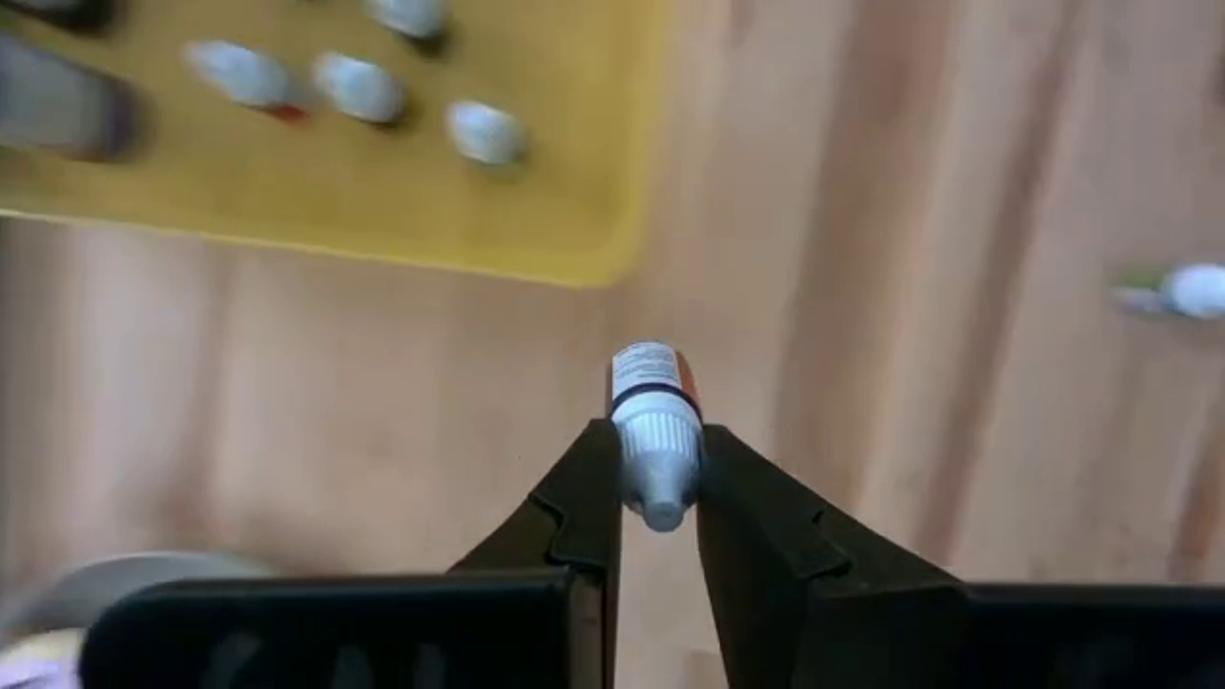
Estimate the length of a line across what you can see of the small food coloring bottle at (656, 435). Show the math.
Actual size ≈ 1.4 cm
Edges: (621, 442), (700, 428)
Size in pixels = √((700 − 621)² + (442 − 428)²) = 80 px
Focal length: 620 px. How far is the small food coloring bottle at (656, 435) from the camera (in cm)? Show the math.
Depth = focal length × actual size / size in pixels = 620 × 1.4 / 80 = 10.8 cm
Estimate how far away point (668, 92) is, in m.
0.24
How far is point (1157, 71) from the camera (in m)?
0.23
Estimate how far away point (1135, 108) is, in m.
0.23
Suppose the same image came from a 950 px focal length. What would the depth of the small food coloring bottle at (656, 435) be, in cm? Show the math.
Depth = focal length × actual size / size in pixels = 950 × 1.4 / 80 = 16.6 cm
